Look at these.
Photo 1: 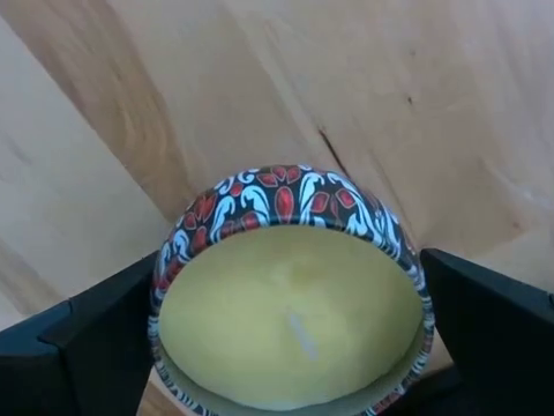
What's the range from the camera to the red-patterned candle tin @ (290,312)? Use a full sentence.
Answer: The depth of the red-patterned candle tin @ (290,312) is 10.9 cm.
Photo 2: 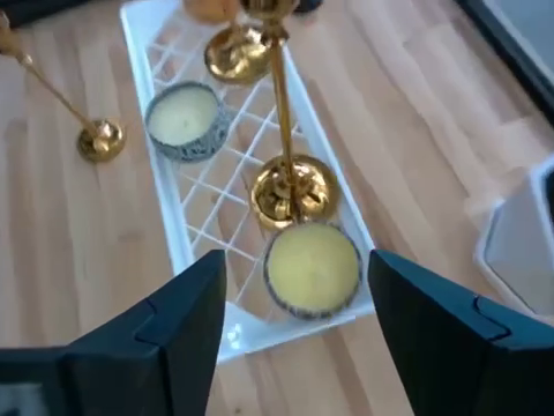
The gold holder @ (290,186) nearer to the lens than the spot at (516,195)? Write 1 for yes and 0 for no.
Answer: 1
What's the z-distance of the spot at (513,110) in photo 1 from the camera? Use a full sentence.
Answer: The camera is separated from the spot at (513,110) in photo 1 by 9.3 cm.
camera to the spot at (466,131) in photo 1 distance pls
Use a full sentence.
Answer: From where the picture was taken, the spot at (466,131) in photo 1 is about 9.5 cm away.
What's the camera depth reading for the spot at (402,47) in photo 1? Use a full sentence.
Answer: The photo places the spot at (402,47) in photo 1 at a depth of 8.6 cm.
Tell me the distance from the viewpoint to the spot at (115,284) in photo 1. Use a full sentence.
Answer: The depth of the spot at (115,284) in photo 1 is 8.1 cm.
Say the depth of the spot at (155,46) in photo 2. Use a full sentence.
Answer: In camera coordinates, the spot at (155,46) in photo 2 has a depth of 36.3 cm.
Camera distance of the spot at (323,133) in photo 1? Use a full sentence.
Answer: Looking through the camera, the spot at (323,133) in photo 1 is about 9.4 cm away.
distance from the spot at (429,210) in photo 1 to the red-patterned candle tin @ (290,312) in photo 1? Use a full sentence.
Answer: From the spot at (429,210) in photo 1 to the red-patterned candle tin @ (290,312) in photo 1 it is 4.8 cm.
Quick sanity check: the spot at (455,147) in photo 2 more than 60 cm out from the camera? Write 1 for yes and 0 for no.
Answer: 0
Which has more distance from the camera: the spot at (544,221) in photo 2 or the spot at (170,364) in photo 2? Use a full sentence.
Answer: Of the spot at (170,364) in photo 2 and the spot at (544,221) in photo 2, the more remote from the camera is the spot at (544,221) in photo 2.
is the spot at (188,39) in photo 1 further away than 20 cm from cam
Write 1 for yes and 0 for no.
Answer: 0
